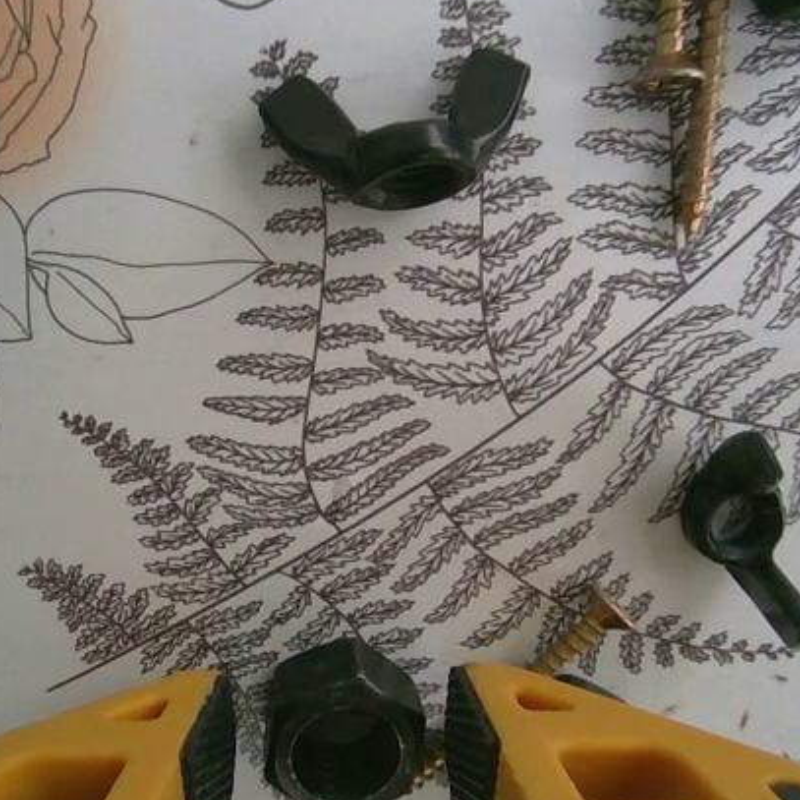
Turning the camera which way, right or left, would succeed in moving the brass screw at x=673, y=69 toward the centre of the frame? Right
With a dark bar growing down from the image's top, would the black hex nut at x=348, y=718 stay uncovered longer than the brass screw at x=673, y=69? Yes
